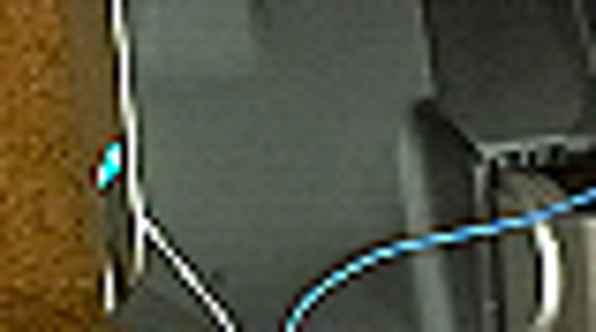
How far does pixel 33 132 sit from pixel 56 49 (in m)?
0.087

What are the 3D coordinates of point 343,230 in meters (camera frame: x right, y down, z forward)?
(0.031, 0.044, 0.468)

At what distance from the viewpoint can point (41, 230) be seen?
694mm

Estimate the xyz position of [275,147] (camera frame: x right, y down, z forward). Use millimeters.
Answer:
(-15, -13, 465)

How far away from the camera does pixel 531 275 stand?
1.419ft

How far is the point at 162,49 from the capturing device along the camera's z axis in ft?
1.478

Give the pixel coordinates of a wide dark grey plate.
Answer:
[298, 154]

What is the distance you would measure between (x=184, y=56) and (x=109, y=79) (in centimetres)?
5.4

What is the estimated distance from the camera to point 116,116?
17.88 inches

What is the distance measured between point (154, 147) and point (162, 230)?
0.054m

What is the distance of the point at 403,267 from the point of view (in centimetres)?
47.2

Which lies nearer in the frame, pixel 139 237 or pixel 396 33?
pixel 139 237

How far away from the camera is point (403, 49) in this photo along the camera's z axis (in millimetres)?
502

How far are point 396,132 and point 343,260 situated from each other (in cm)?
10.0

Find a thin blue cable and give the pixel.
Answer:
[433,245]

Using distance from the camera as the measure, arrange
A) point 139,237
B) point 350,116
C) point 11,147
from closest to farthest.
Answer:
point 139,237 → point 350,116 → point 11,147

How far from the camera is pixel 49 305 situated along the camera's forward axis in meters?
0.698

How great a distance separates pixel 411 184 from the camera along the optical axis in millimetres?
484

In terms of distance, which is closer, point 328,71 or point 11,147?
point 328,71
